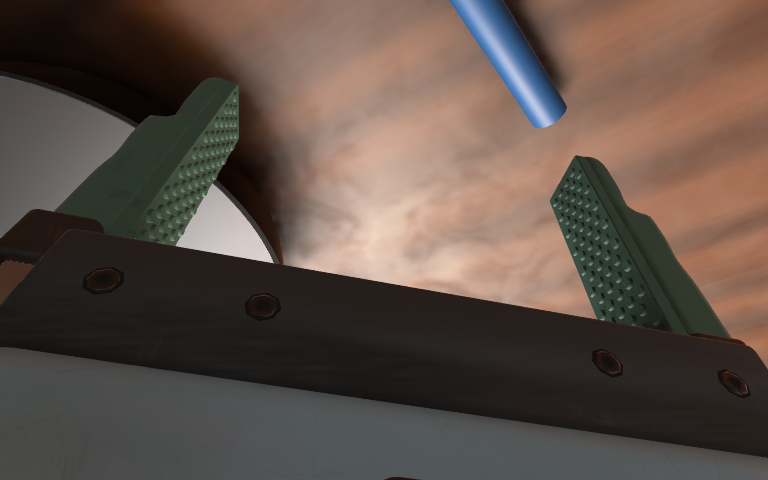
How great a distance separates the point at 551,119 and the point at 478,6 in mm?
58

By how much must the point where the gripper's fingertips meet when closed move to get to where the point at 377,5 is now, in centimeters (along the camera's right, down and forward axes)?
(-1.0, -6.3, 3.0)

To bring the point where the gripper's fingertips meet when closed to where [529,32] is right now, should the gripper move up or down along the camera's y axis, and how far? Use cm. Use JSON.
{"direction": "up", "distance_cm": 5.4}

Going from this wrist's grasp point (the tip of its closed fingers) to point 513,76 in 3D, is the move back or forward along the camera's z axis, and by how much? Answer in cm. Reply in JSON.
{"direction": "forward", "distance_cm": 3.2}

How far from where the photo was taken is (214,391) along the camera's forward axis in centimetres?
5.0

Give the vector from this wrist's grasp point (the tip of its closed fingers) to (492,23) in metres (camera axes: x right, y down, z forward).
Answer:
(0.033, -0.050, 0.018)

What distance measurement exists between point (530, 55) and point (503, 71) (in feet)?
0.038

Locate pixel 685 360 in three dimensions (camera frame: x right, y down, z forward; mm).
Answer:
(47, 19, 69)

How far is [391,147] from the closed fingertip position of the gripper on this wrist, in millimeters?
74

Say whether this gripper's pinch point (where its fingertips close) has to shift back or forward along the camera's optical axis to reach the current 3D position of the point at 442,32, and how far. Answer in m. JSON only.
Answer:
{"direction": "forward", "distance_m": 0.036}

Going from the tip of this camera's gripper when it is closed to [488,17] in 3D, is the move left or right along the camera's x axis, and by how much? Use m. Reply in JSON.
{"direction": "right", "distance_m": 0.032}

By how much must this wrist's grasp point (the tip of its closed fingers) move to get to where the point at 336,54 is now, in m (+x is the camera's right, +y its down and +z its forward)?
(-0.028, -0.049, 0.044)

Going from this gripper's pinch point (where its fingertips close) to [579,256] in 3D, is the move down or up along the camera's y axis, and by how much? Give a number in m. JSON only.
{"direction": "down", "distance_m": 0.036}

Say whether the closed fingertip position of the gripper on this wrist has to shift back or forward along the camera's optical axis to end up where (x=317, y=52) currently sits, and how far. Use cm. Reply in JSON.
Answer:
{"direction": "forward", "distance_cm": 4.3}

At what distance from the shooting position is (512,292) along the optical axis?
0.938 ft

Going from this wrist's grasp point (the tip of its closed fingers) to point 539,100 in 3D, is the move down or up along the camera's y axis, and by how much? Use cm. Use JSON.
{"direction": "up", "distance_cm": 2.7}

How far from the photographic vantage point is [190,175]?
110 millimetres

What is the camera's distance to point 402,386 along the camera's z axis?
5.6 cm

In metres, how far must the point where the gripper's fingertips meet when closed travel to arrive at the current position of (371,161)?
0.079
